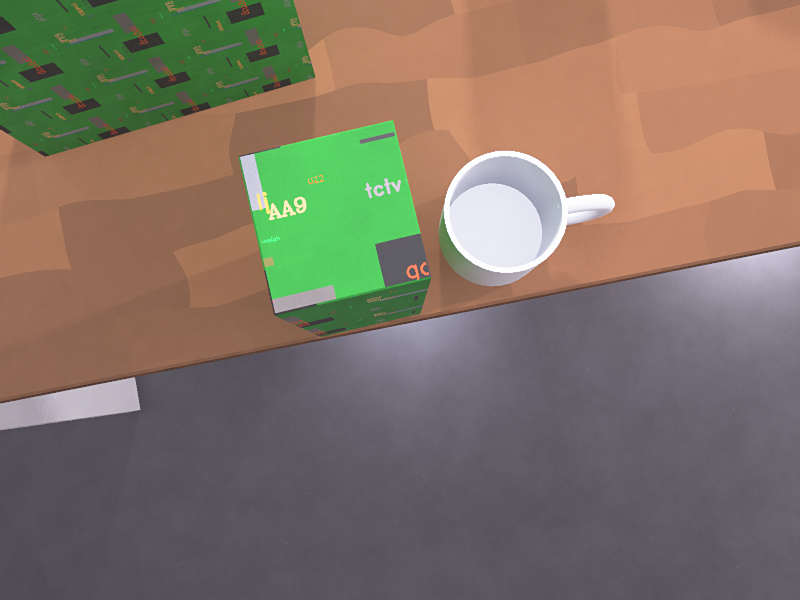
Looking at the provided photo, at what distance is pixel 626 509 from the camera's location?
131.7 centimetres

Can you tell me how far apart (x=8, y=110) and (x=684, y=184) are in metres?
0.437

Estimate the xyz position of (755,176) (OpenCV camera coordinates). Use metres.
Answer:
(0.246, -0.086, 0.576)

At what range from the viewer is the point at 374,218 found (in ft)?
1.180

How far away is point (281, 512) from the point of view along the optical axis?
1318 mm

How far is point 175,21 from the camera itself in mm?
446

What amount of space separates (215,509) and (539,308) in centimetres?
60.9

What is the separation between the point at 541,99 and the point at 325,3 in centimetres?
16.7

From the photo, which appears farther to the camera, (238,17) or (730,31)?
(730,31)

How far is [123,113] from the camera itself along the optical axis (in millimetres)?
544

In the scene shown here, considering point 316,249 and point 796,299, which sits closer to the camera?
point 316,249

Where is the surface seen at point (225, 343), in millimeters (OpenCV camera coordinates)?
(-119, 30, 566)

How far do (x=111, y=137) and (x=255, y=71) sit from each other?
11.9 centimetres

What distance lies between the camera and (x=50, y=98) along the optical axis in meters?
0.491

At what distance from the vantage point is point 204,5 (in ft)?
1.438

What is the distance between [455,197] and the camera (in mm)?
559

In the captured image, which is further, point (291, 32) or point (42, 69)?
point (291, 32)
